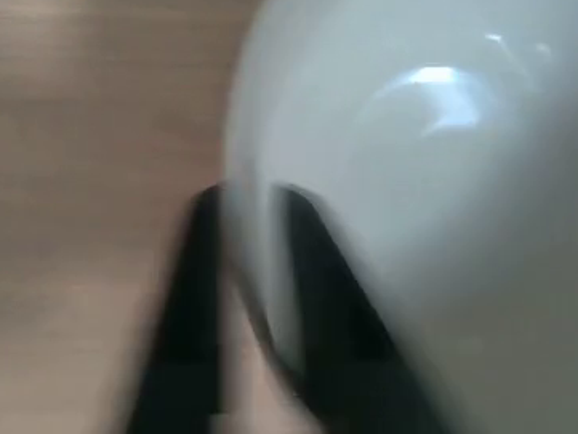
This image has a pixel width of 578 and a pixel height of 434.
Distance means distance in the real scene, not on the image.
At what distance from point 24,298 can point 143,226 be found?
45mm

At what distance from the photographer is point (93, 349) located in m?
0.17

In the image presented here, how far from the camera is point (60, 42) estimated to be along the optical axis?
16.9 centimetres

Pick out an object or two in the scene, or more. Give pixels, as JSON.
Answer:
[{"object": "bowl", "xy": [505, 176]}]

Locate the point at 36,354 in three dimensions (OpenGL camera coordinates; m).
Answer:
(-0.083, -0.045, -0.161)

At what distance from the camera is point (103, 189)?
6.63 inches

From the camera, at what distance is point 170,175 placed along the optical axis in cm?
17.4

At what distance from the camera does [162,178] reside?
0.17 metres

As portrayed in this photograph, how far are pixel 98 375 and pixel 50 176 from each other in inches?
2.68

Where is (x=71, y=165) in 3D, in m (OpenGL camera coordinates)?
(-0.073, 0.017, -0.166)

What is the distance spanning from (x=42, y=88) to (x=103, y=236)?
0.05 metres

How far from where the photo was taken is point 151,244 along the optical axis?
6.73 inches

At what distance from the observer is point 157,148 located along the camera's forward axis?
0.571 ft

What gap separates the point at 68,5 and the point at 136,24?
0.02 metres

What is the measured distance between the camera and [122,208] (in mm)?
170
